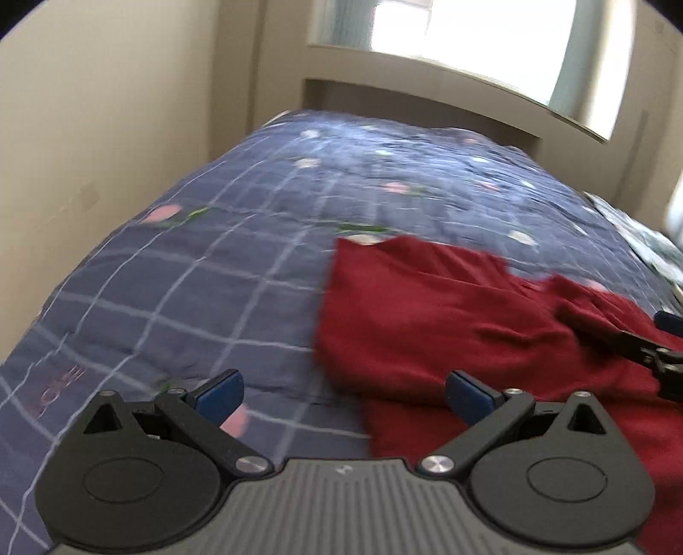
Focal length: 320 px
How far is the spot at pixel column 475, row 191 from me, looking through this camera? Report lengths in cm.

59.5 cm.

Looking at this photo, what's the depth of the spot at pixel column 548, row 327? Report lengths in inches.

9.3 in.

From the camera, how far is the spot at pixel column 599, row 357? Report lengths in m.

0.217 m.

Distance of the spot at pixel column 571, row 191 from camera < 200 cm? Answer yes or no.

Yes.

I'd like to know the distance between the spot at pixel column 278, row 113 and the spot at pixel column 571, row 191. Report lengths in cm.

148.9 cm.

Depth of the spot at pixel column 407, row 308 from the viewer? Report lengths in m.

0.247 m.

